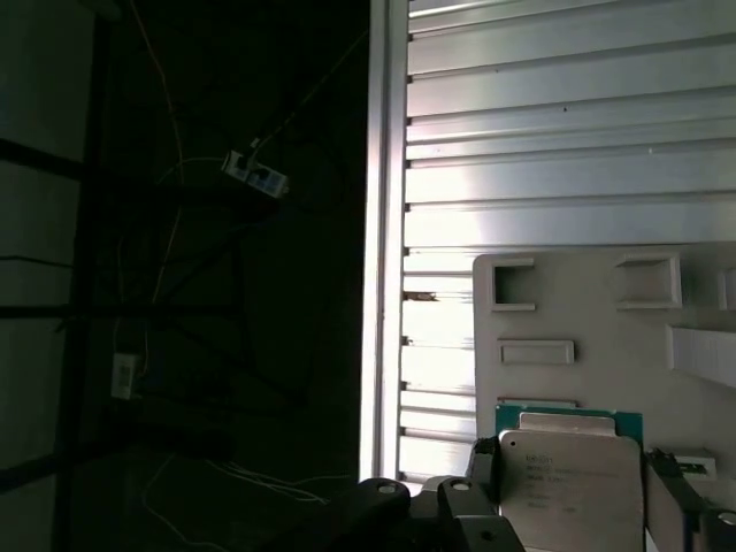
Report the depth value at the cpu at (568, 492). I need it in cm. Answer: 14 centimeters
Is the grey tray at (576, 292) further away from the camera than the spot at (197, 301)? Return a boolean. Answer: false
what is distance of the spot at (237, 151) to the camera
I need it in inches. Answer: 54 inches
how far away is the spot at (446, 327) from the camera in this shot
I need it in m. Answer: 0.37 meters
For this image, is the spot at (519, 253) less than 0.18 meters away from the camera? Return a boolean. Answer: false
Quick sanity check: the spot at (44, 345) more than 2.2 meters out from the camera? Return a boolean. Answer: false
